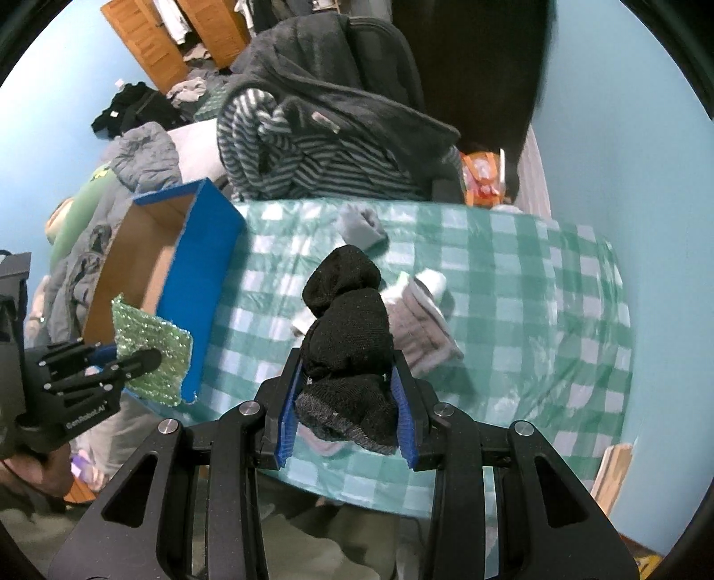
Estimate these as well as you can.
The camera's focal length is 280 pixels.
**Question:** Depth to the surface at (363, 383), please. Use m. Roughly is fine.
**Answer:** 0.10 meters

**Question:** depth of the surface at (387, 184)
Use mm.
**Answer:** 549 millimeters

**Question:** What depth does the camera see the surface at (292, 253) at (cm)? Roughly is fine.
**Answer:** 38 centimeters

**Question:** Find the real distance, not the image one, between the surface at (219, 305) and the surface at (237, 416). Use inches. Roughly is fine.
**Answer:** 14 inches

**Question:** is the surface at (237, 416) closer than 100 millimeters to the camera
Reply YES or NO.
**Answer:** YES

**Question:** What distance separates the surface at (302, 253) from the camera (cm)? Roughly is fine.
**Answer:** 38 centimeters

